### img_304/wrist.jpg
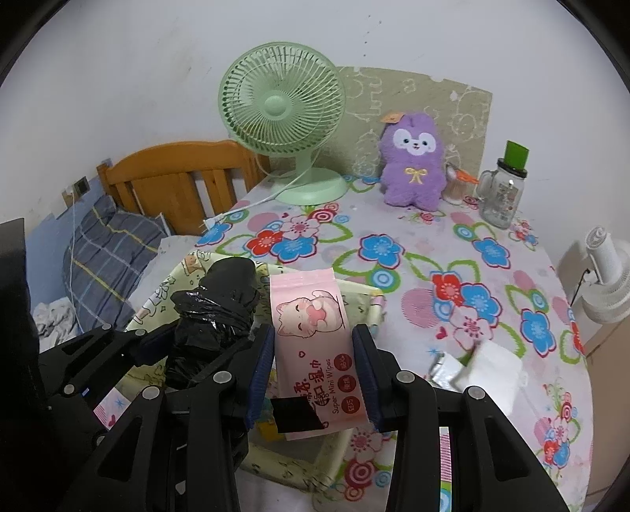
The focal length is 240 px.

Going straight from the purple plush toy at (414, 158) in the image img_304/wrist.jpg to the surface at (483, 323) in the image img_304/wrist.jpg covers 33.0 cm.
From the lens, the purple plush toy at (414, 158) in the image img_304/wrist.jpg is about 41.2 cm away.
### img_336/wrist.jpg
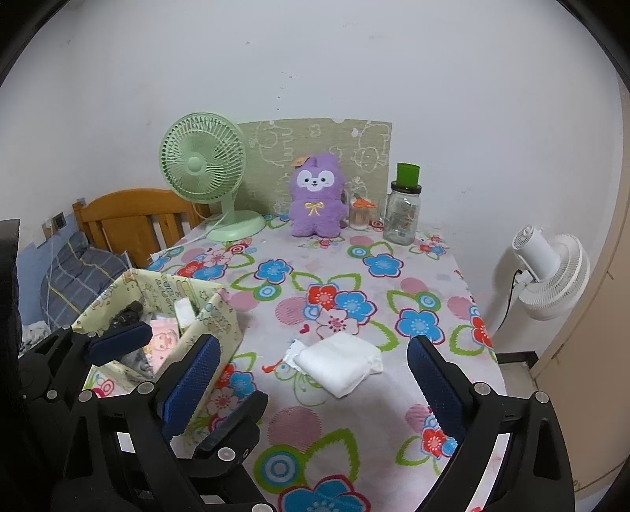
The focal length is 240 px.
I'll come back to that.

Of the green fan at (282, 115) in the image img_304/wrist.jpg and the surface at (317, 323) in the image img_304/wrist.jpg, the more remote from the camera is the green fan at (282, 115) in the image img_304/wrist.jpg.
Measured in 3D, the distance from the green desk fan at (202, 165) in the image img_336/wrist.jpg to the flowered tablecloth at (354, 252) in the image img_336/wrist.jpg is 37.7 cm.
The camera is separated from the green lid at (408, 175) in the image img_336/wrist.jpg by 47.1 cm.
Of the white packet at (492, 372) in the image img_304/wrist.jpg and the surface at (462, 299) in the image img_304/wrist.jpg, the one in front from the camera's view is the white packet at (492, 372) in the image img_304/wrist.jpg.
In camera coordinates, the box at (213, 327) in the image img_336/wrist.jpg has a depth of 25.1 cm.
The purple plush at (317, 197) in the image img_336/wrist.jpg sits 55.4 cm from the camera.
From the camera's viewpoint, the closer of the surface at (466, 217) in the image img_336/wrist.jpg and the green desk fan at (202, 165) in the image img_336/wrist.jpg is the green desk fan at (202, 165) in the image img_336/wrist.jpg.
